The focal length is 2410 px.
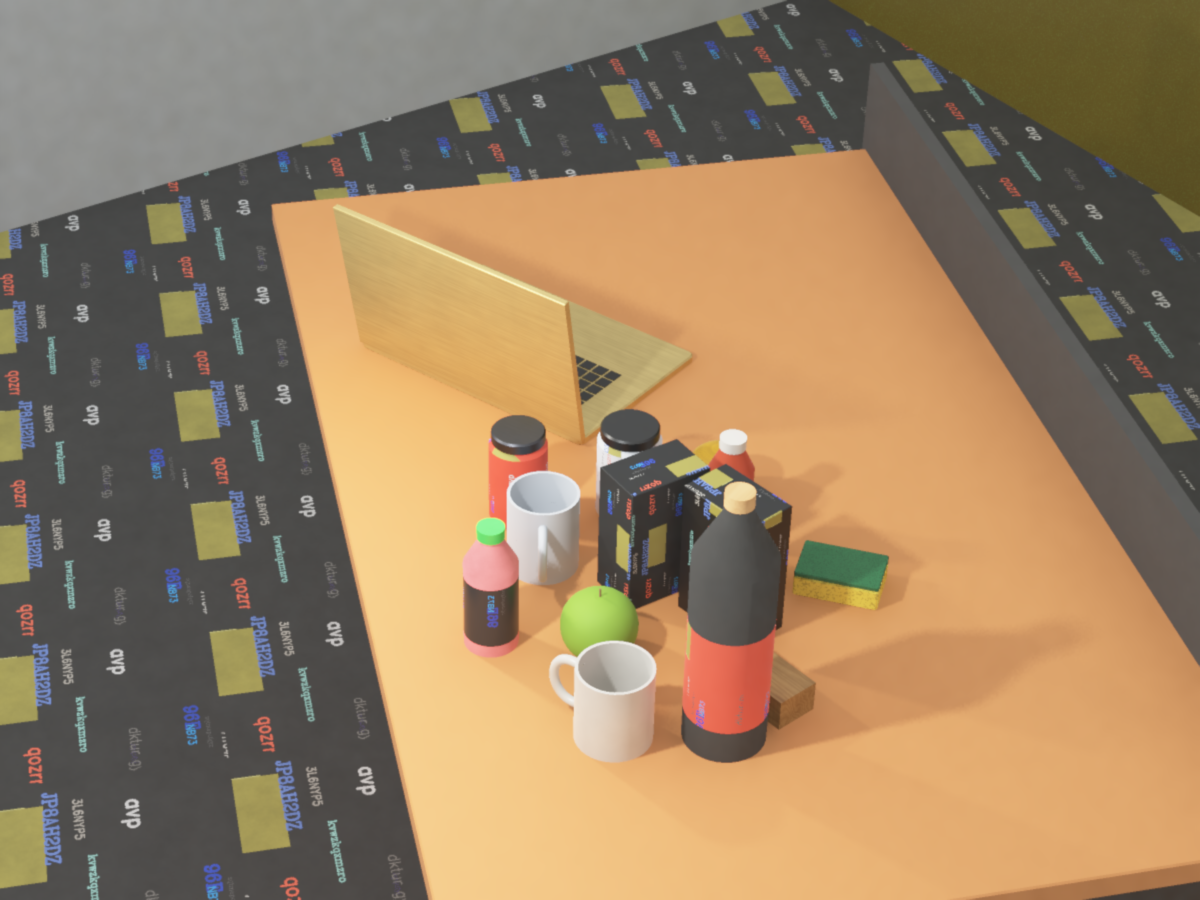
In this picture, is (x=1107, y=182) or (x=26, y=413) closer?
(x=26, y=413)

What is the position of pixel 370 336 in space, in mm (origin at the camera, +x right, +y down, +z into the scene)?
(-287, -142, 3020)

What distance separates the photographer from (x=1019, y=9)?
17.500 ft

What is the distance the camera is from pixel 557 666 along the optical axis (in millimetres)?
2462

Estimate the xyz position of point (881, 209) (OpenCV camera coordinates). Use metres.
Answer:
(0.391, -0.334, 3.356)

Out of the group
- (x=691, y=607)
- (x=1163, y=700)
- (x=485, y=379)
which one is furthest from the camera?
(x=485, y=379)

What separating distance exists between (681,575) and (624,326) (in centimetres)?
55.0

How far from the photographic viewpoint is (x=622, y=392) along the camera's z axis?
295.7 cm

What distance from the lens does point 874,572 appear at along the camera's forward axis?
2649mm

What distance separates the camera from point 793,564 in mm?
2709

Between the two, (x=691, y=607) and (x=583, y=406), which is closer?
(x=691, y=607)

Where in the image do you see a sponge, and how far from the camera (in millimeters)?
(840, 574), 2645 millimeters

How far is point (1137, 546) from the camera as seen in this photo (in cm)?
270.6

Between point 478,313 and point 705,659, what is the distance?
643 millimetres

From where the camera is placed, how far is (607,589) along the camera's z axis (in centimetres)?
254.7

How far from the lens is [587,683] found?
2469 mm

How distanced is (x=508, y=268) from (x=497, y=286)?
42.6 centimetres

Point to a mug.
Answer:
[610,699]

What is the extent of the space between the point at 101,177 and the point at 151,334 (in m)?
0.532
